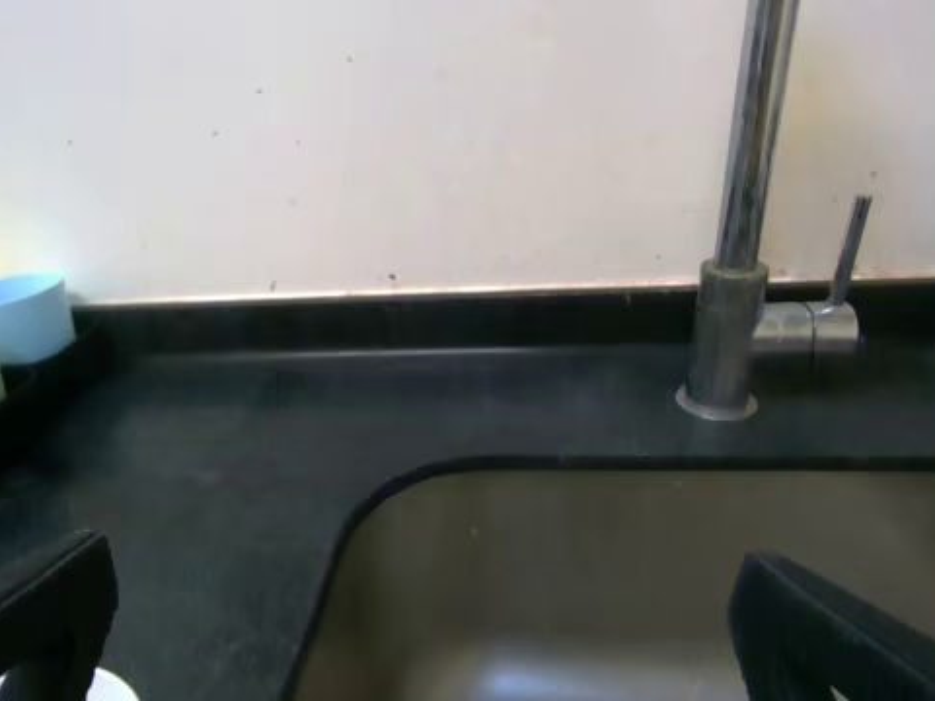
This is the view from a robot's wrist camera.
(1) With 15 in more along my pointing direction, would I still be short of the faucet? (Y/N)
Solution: N
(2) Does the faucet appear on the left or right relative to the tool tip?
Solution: Right
